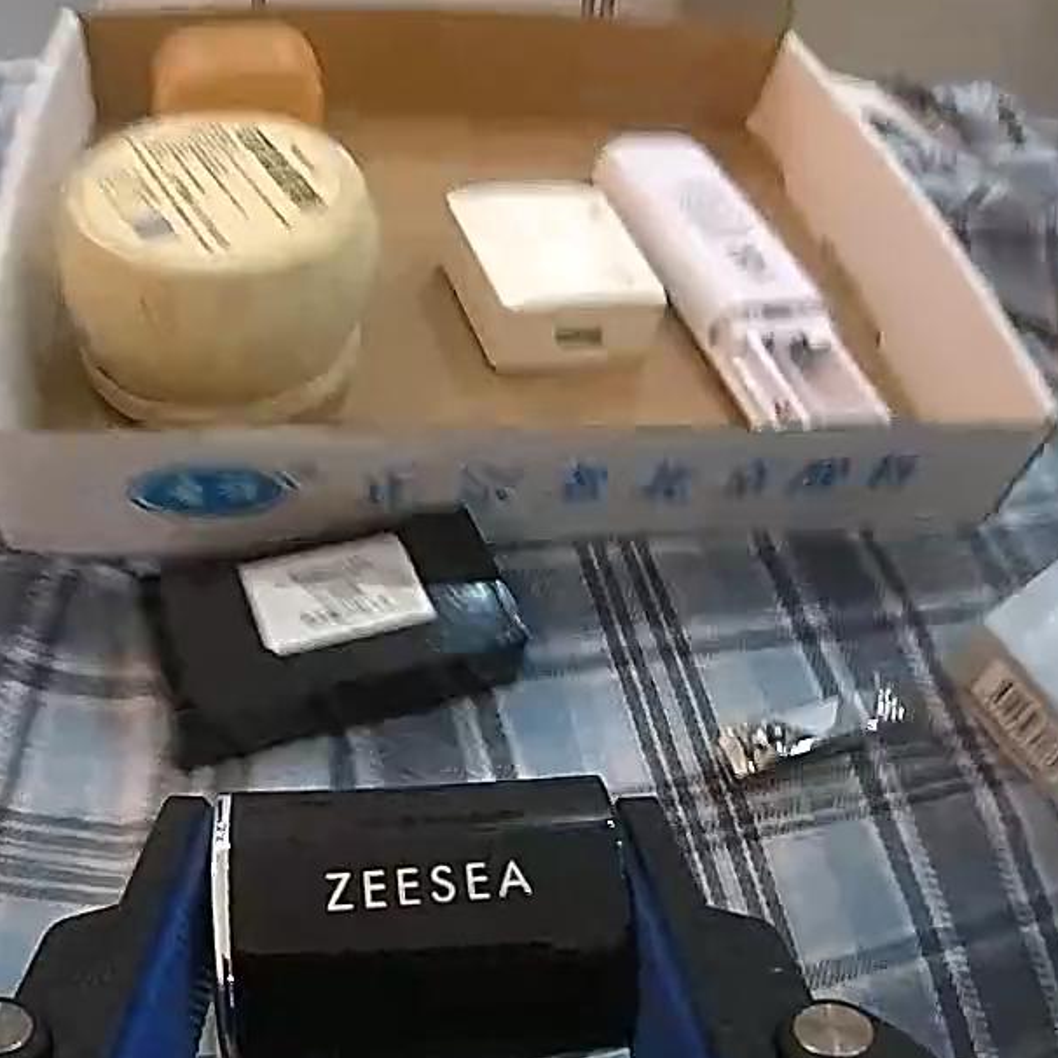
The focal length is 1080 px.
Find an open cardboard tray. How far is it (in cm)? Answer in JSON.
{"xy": [920, 278], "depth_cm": 26.5}
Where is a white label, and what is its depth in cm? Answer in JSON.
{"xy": [344, 627], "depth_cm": 19.1}
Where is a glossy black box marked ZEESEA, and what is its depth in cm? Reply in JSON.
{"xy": [432, 941], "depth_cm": 9.9}
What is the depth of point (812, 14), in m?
1.133
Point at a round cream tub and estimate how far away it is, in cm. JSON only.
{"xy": [222, 261], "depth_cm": 20.7}
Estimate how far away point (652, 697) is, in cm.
20.9
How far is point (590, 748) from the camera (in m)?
0.200
